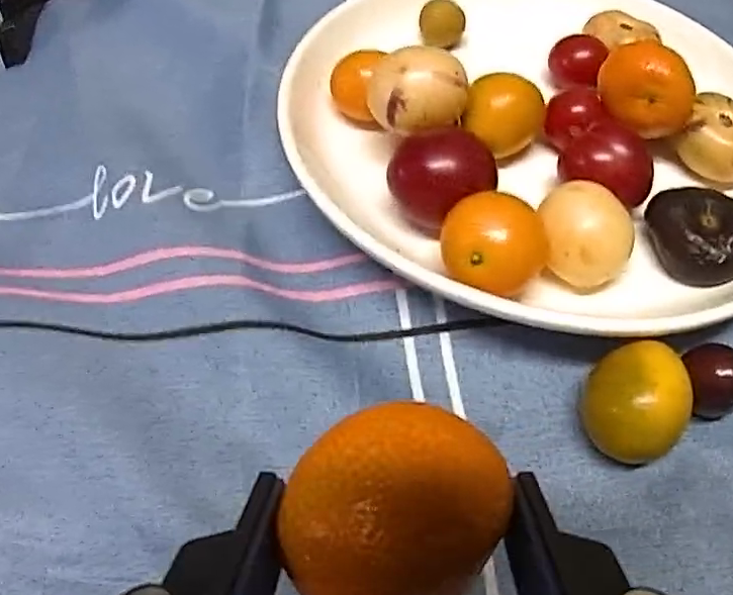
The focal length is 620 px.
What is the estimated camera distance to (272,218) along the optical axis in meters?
0.264

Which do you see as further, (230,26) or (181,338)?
(230,26)

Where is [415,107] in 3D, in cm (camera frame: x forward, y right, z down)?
(23.3, 1.8, -7.4)

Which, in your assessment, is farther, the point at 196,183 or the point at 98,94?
the point at 98,94

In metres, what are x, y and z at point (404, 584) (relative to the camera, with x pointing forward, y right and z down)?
(0.093, 0.006, 0.046)

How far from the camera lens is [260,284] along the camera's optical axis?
0.239 metres

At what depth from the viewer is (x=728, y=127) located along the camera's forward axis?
243 millimetres

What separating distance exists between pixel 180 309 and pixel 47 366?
6.0 cm

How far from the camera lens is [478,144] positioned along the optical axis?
228 mm

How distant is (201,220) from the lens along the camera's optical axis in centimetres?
25.5

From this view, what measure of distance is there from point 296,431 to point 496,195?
10.6cm

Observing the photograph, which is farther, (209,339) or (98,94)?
(98,94)

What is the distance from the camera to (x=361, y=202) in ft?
0.825

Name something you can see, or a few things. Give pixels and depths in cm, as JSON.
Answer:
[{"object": "yellow fruit", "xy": [634, 400], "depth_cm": 18.1}, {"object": "orange", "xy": [394, 518], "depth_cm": 9.4}, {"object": "small dark plum", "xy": [718, 380], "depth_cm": 18.9}, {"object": "blue cloth", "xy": [40, 415], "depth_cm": 21.0}]

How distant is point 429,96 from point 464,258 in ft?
0.238

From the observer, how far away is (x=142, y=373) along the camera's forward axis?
0.724 ft

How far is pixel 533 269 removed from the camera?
0.670 ft

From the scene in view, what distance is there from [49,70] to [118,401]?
25.5cm
